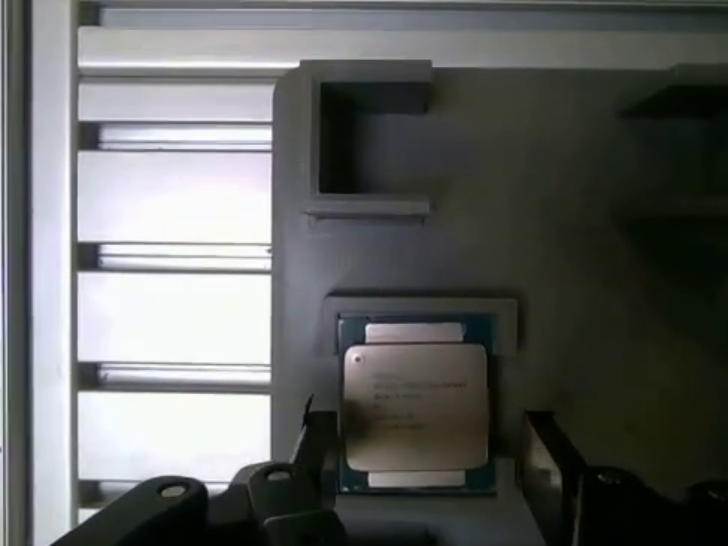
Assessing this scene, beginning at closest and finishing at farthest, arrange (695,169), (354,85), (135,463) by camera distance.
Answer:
(354,85), (695,169), (135,463)

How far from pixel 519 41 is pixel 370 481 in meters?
0.144

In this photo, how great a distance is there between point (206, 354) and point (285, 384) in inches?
1.16

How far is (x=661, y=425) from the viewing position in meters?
0.184

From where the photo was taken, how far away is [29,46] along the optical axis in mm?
195

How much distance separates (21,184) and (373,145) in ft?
0.388

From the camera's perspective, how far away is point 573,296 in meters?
0.183

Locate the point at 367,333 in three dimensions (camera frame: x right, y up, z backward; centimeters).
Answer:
(0.1, -1.8, -17.4)

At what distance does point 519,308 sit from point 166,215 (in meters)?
0.117

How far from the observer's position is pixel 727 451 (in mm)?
184

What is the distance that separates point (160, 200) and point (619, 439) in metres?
0.166

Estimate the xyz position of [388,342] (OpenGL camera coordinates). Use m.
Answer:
(0.007, -0.020, -0.173)

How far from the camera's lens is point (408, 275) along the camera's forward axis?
7.24 inches

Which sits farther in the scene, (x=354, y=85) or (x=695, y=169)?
(x=695, y=169)

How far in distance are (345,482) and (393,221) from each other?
80mm

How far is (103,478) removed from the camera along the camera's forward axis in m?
0.201

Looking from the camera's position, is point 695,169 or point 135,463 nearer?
point 695,169

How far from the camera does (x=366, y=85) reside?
0.151 m

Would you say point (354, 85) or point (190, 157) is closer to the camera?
point (354, 85)

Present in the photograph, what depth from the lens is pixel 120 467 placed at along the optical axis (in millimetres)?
200

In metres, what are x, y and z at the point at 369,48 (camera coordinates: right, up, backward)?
(0.002, 0.072, -0.186)

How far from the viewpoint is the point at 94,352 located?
0.198 metres

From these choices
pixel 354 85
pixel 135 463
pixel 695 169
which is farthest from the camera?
pixel 135 463
